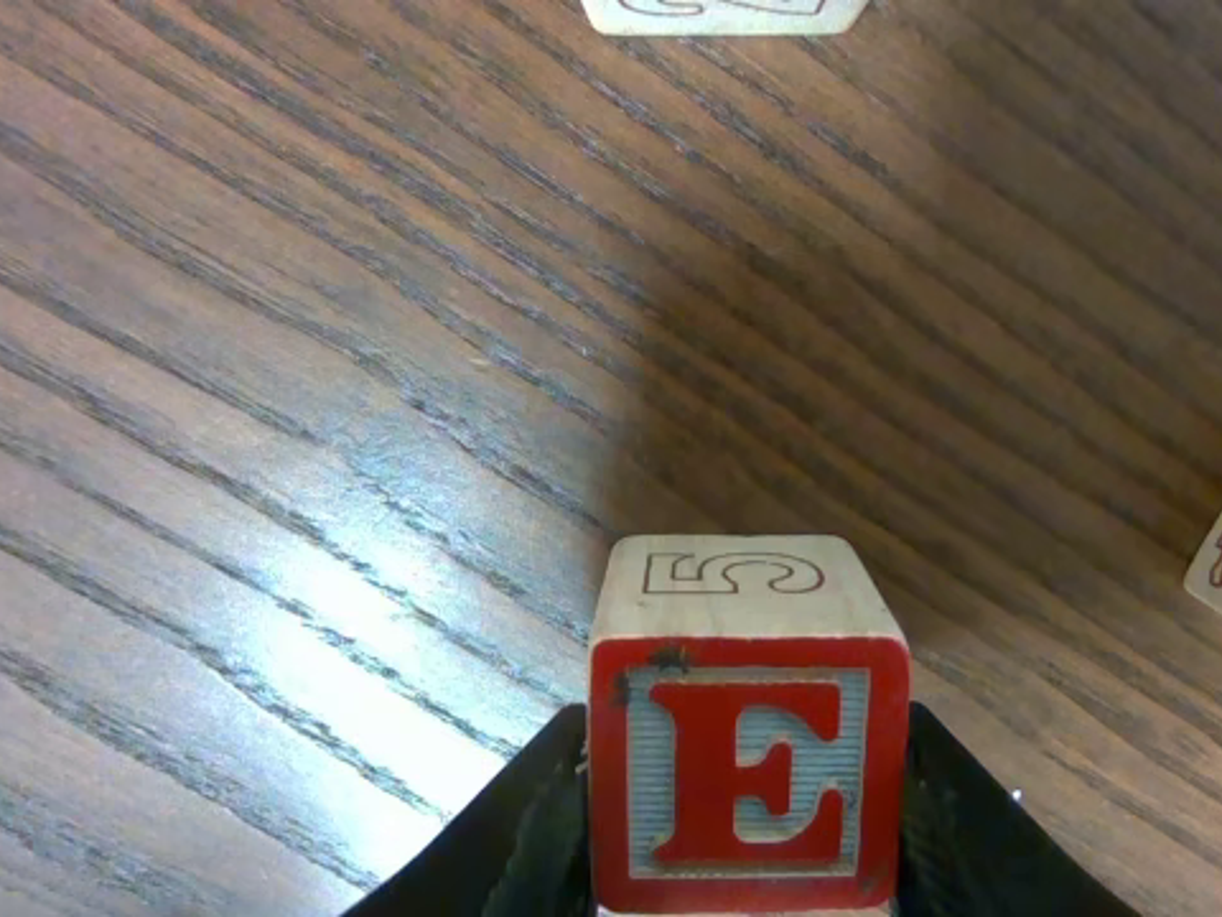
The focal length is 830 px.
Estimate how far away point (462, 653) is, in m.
0.107
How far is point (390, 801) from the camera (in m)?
0.111
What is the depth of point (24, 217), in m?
0.093
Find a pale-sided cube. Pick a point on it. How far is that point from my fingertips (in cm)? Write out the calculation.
Where the fingertips would meet: pixel (724, 751), depth ≈ 9.5 cm
Pale-sided cube: pixel (744, 638), depth ≈ 7.6 cm
Forward = object depth - fingertip depth = 7.6 - 9.5 = -1.9 cm
Right of the fingertips ≈ 0.2 cm
Down from the fingertips ≈ -1.7 cm
Total distance = sqrt(forward^2 + right^2 + down^2) = sqrt((-1.9)^2 + 0.2^2 + (-1.7)^2) = 2.6 cm
